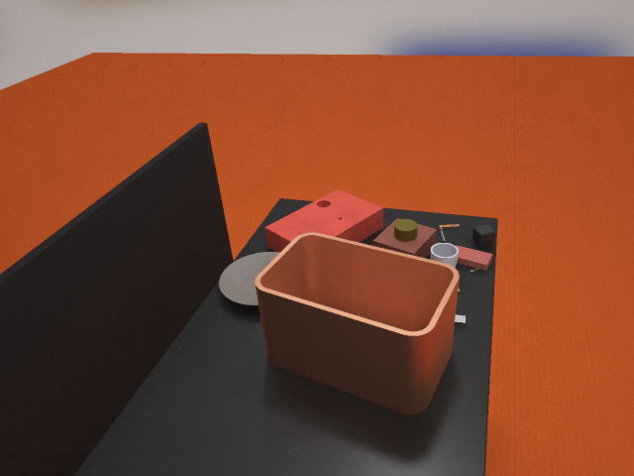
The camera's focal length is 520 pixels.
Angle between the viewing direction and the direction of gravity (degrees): 57°
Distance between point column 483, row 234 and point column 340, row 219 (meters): 0.291 m
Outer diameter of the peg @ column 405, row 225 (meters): 0.045 m
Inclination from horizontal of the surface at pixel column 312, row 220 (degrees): 0°
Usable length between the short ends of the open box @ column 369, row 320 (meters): 0.256 m
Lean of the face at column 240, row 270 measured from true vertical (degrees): 62°
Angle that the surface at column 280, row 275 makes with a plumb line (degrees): 0°
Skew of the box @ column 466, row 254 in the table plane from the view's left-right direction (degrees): 31°
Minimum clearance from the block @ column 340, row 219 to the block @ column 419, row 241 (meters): 0.043 m
